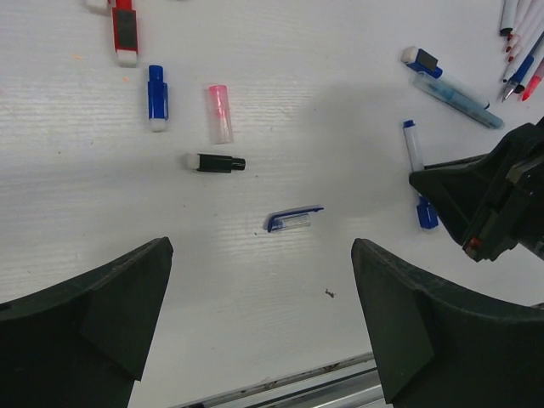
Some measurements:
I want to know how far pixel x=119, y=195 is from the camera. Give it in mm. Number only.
220

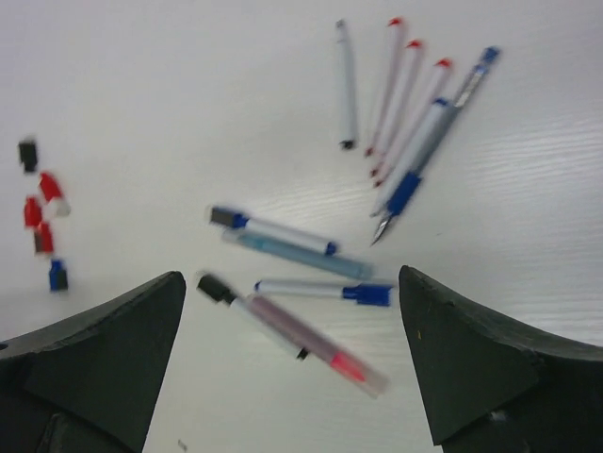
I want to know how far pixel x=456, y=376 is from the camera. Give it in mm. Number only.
94

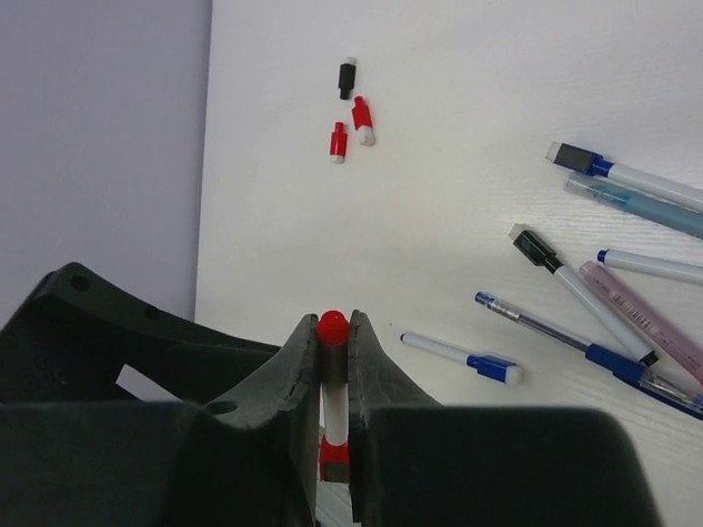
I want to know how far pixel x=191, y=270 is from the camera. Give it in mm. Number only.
799

